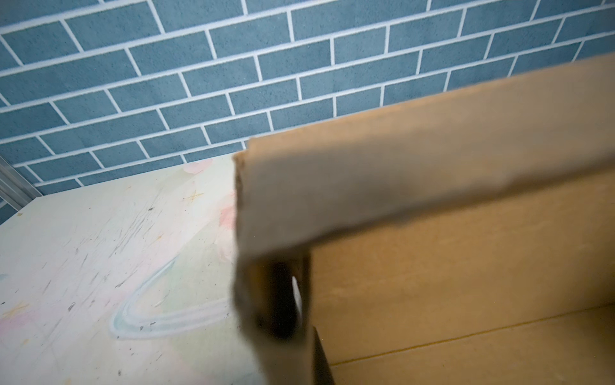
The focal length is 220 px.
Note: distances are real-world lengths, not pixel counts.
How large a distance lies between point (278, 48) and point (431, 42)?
267 millimetres

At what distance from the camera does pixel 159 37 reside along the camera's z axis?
325mm

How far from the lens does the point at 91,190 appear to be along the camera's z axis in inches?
15.42

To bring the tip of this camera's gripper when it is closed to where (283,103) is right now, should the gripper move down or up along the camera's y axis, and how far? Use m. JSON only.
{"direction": "up", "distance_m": 0.237}

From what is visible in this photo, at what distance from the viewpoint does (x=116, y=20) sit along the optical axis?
1.017ft

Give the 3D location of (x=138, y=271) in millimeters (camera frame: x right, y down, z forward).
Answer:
(-170, 60, 229)

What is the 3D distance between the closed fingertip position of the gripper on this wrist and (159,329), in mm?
146

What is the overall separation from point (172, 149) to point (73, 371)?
0.358m

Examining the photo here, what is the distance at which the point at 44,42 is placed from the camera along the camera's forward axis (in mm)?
314

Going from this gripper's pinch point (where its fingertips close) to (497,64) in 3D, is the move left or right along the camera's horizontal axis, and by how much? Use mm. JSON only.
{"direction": "right", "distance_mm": 376}

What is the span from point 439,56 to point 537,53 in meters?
0.194

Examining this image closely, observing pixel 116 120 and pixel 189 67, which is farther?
pixel 116 120

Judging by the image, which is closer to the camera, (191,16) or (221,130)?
(191,16)

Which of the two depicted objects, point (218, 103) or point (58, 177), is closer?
point (218, 103)

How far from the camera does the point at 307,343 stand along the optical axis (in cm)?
7.9

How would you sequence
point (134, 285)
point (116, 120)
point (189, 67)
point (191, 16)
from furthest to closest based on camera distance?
1. point (116, 120)
2. point (189, 67)
3. point (191, 16)
4. point (134, 285)

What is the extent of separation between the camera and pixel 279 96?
0.395 m

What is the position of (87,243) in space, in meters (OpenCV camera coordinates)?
(-0.274, 0.040, 0.280)

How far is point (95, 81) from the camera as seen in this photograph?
1.142ft

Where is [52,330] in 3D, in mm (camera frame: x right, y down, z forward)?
(-224, 101, 194)

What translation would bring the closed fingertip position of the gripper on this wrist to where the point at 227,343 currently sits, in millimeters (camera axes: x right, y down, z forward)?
(-52, 40, 65)

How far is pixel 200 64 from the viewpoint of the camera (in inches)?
13.85

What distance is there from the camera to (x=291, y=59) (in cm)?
36.3

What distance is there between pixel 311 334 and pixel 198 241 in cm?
20.1

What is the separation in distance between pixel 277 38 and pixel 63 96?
0.360 meters

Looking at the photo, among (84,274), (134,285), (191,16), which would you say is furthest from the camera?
(191,16)

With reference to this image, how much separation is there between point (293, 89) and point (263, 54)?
0.233 feet
